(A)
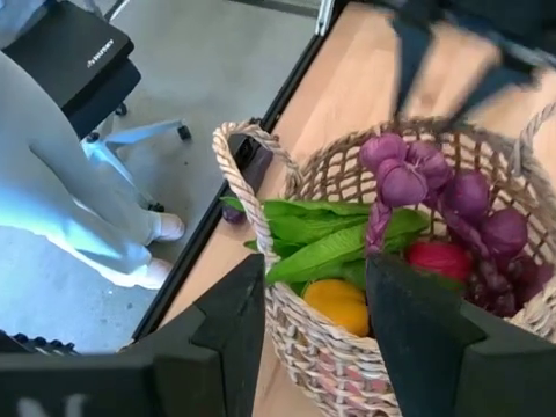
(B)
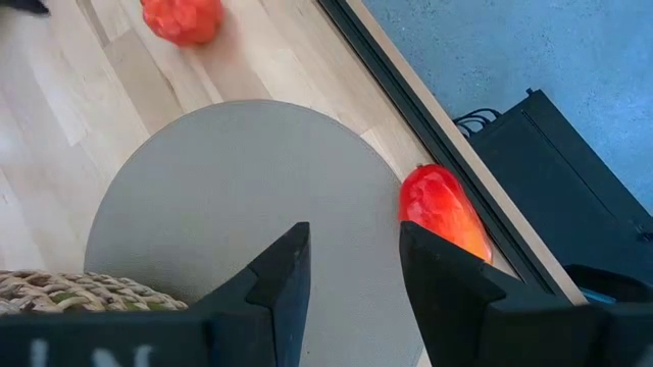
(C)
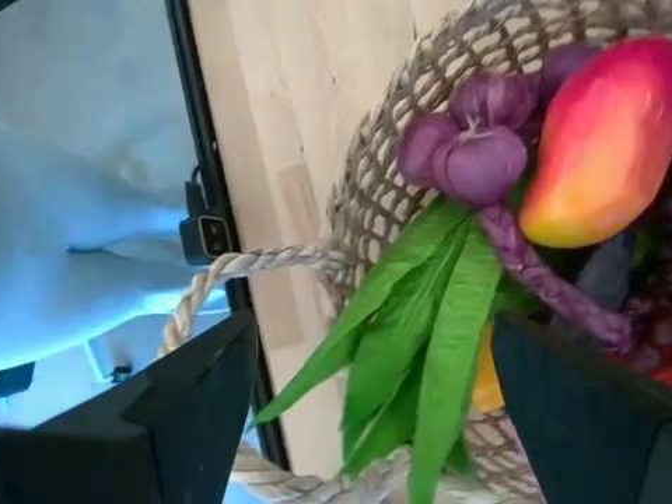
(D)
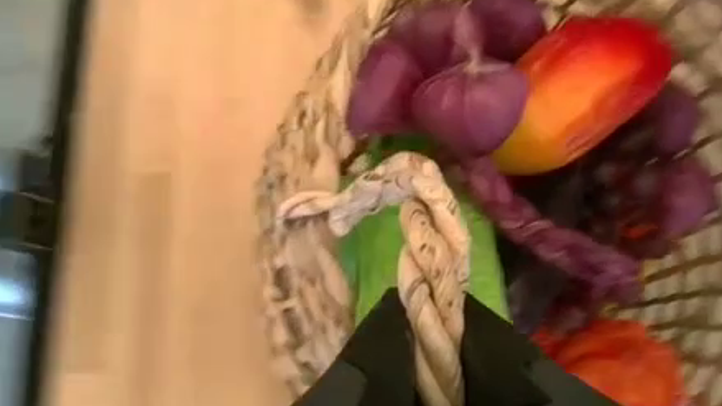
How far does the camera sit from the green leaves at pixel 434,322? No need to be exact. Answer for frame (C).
0.26 m.
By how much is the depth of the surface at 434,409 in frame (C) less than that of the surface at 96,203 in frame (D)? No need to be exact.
0.25 m.
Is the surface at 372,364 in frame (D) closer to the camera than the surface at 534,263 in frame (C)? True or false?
True.
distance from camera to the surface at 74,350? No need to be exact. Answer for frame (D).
0.45 m.
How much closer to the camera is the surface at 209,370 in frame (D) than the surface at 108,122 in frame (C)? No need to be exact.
1.23 m.
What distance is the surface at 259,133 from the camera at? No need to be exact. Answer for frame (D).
0.50 m.
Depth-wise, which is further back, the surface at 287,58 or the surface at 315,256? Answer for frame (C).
The surface at 287,58.
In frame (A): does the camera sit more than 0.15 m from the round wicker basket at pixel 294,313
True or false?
True.
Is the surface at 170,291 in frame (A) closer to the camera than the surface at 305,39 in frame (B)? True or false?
False.
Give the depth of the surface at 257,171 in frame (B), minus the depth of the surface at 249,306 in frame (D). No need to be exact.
-0.11 m.
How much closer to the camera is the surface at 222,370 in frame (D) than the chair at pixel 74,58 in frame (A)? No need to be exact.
0.73 m.
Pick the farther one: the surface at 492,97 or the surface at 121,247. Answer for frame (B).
The surface at 492,97.
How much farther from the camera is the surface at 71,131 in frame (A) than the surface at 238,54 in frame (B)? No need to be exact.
0.67 m.
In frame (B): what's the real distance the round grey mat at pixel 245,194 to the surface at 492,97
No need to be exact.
0.97 m.
